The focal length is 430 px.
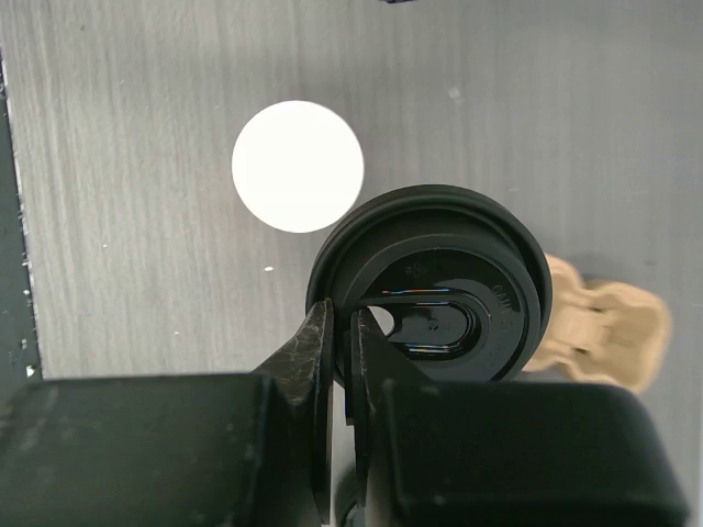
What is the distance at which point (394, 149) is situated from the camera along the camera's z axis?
0.40 m

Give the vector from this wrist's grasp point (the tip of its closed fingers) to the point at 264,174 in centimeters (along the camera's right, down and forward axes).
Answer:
(-5.7, -7.7, 13.8)

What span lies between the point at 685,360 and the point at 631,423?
2.014 feet

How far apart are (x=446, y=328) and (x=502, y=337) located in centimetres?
1.9

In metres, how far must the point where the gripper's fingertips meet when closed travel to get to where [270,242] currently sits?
0.25

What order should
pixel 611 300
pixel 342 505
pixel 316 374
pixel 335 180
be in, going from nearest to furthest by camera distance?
1. pixel 316 374
2. pixel 335 180
3. pixel 342 505
4. pixel 611 300

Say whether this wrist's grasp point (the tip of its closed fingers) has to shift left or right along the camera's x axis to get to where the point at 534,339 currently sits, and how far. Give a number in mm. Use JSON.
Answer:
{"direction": "right", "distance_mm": 65}

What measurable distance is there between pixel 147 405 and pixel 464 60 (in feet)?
1.45

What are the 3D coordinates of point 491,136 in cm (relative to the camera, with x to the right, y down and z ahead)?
(13.6, -12.4, 42.1)

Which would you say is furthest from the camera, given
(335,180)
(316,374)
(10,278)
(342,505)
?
(342,505)

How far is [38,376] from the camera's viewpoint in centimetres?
35.4

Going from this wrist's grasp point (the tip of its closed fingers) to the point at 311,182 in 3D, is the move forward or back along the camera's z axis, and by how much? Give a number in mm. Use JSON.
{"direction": "forward", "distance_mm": 146}

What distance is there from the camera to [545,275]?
14.8cm

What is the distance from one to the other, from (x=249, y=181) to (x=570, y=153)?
33.8 centimetres

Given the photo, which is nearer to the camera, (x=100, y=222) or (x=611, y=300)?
(x=100, y=222)

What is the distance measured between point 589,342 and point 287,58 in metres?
0.41

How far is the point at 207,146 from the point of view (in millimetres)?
365

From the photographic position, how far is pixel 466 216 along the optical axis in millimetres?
140

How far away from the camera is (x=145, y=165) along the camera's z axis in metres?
0.35

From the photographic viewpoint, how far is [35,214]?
341 mm

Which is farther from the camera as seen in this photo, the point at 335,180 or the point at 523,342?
the point at 335,180

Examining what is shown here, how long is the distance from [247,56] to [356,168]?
15.7cm

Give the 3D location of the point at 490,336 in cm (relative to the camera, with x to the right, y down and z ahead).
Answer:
(4.6, 2.5, 14.5)

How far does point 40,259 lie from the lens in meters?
0.34

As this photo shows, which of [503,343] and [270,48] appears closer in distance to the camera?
[503,343]

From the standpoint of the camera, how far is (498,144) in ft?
1.39

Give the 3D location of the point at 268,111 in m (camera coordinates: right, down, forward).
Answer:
(-0.056, -0.100, 0.284)
